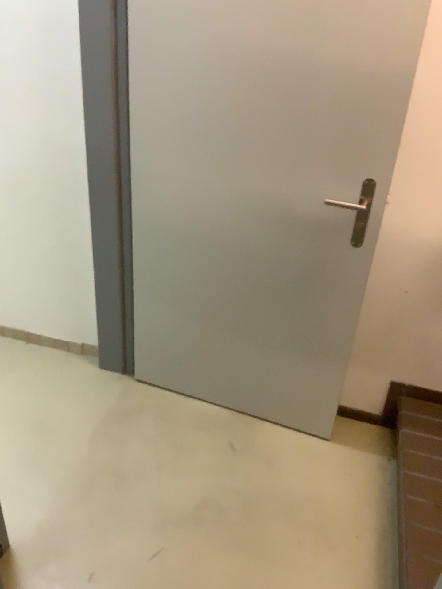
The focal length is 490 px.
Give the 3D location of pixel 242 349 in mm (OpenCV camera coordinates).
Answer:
(89, 254, 2033)

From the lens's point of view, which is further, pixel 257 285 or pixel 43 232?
pixel 43 232

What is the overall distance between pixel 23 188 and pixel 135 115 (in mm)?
694

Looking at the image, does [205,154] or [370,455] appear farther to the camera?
[370,455]

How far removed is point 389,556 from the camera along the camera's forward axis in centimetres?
160

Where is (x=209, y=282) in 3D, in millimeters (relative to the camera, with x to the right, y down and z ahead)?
(-42, -20, 1952)

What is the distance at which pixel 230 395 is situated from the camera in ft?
7.07

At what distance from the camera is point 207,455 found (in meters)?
1.94

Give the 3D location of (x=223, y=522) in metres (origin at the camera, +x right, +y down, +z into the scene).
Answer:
(0.01, 0.79, 1.67)

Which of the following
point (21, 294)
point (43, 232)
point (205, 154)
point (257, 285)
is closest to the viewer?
point (205, 154)

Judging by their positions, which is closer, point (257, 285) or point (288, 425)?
point (257, 285)

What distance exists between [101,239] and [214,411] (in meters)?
0.90

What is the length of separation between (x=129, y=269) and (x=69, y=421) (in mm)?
681

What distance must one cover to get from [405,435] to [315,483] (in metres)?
0.38

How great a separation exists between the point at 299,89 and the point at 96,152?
0.84 meters

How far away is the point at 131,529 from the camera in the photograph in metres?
1.63

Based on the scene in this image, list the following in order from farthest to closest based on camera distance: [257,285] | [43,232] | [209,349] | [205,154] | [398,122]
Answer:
[43,232] > [209,349] > [257,285] > [205,154] > [398,122]

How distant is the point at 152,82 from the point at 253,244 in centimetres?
66

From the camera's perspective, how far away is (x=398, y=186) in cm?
172

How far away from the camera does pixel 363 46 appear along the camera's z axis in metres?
1.42

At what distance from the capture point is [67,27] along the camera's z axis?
1.81 m

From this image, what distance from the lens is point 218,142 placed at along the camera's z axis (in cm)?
170

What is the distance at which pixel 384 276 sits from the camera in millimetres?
1878
